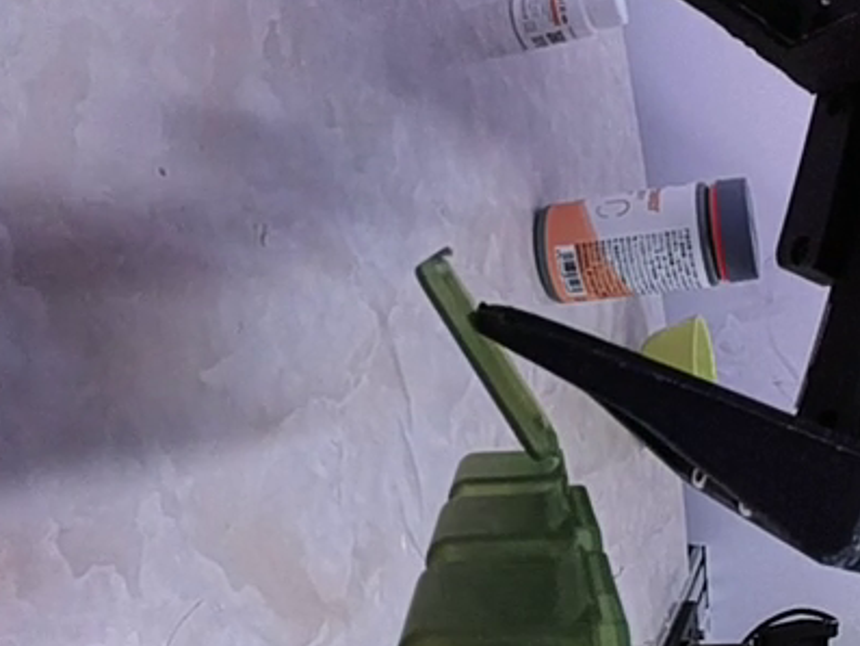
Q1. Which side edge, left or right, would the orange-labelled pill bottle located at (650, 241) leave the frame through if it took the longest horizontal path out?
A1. Left

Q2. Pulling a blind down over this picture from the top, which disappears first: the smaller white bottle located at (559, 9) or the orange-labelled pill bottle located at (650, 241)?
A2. The smaller white bottle

